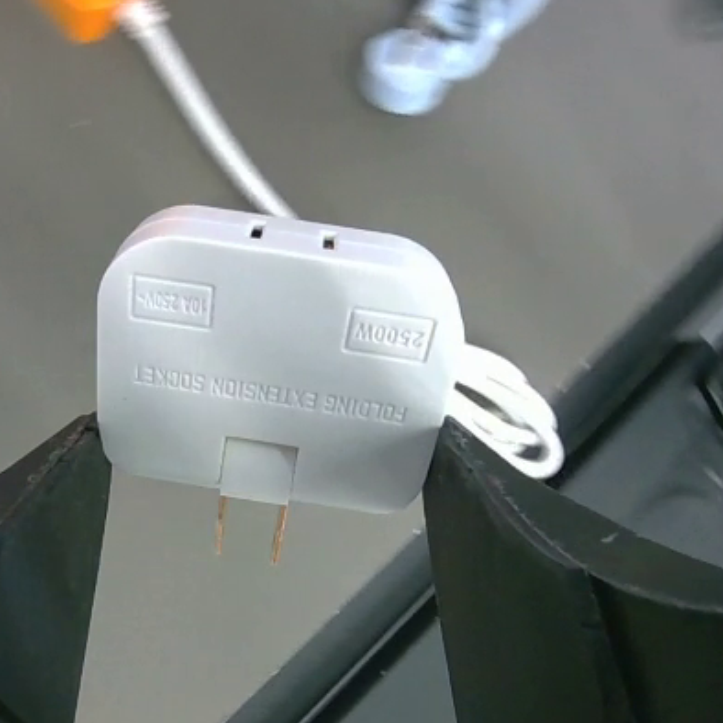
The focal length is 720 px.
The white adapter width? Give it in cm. approx. 6.2 centimetres
